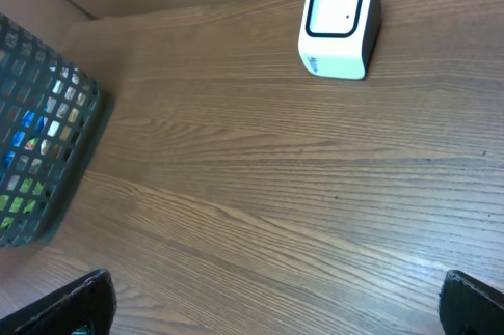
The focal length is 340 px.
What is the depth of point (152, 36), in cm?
72.4
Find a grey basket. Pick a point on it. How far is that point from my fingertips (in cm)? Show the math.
Where the fingertips would meet: pixel (274, 287), depth ≈ 9.5 cm
Grey basket: pixel (25, 120), depth ≈ 55.8 cm
Ahead = object depth - fingertip depth = 55.8 - 9.5 = 46.3 cm
Right of the fingertips ≈ -41.7 cm
Down from the fingertips ≈ -10.7 cm
Distance = sqrt(ahead^2 + right^2 + down^2) = sqrt(46.3^2 + (-41.7)^2 + (-10.7)^2) = 63.2 cm
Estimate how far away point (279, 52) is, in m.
0.54
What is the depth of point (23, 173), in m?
0.58
